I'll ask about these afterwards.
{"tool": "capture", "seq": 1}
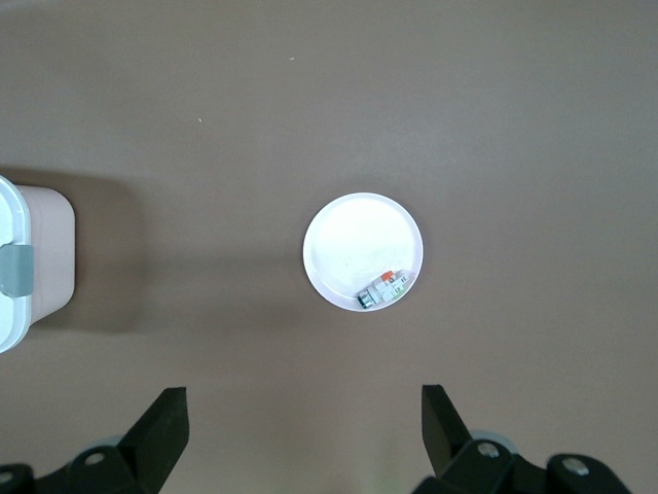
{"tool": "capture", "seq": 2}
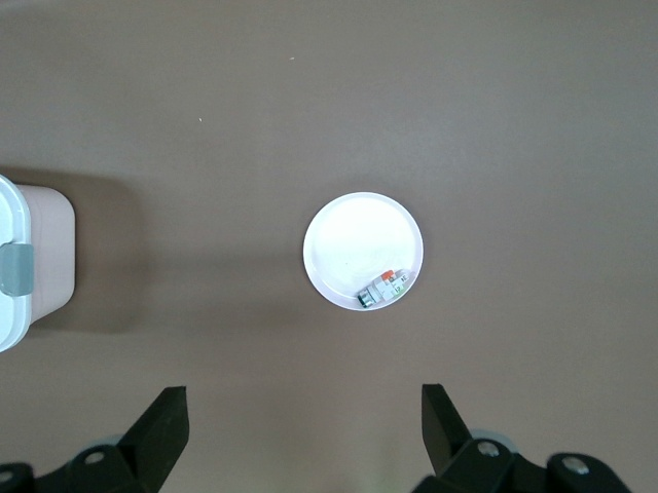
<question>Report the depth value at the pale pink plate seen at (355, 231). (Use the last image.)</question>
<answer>24.5 inches</answer>
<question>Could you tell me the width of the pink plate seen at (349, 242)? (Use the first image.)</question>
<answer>7.3 inches</answer>
